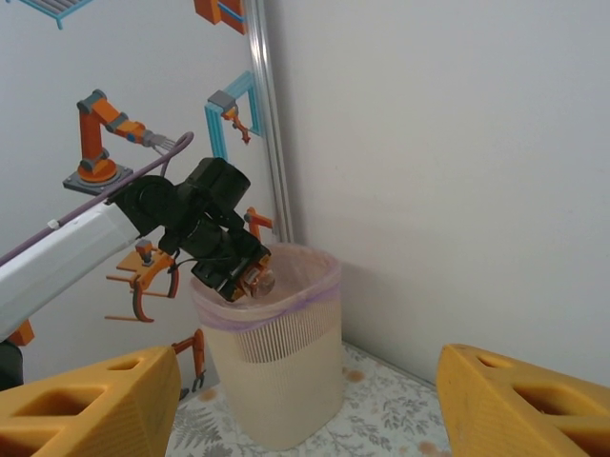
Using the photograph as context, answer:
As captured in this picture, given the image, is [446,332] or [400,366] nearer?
[446,332]

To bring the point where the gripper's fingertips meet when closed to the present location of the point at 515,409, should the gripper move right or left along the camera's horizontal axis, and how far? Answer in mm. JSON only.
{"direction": "right", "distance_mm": 34}

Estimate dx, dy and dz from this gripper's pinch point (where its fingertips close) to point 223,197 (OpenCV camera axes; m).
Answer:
(-0.110, -0.074, 0.406)

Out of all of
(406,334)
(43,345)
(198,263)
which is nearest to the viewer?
(198,263)

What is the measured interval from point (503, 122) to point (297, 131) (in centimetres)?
51.3

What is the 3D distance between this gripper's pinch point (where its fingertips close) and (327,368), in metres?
0.632

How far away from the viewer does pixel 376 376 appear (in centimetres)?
82.7

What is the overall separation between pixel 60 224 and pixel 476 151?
0.605m

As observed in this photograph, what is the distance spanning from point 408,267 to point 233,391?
0.425 meters

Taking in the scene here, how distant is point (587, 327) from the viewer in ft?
1.851

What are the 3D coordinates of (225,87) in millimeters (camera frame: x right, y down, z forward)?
(-183, -320, 851)

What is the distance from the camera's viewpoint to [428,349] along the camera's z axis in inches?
31.97

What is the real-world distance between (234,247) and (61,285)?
216 mm

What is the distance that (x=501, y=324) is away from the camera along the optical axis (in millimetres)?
668

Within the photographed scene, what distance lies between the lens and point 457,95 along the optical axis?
2.027 feet

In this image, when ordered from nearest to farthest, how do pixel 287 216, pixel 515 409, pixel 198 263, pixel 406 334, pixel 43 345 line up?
pixel 515 409 < pixel 198 263 < pixel 43 345 < pixel 406 334 < pixel 287 216

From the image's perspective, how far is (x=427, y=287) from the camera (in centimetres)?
77.2

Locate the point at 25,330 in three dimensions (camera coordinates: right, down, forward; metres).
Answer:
(-0.506, 0.186, 0.671)

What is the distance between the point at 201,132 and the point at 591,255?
0.752 meters

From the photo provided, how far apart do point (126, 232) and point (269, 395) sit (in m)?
0.369

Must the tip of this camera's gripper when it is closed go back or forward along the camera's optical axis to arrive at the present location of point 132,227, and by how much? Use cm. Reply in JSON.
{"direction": "forward", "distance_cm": 33.5}

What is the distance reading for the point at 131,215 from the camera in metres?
0.425

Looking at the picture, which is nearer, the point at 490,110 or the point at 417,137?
the point at 490,110

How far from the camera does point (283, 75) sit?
0.945 meters

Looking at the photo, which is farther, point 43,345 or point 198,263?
point 43,345

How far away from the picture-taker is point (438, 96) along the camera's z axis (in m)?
0.642

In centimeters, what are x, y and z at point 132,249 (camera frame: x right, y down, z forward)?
(-35.9, 4.6, 77.5)
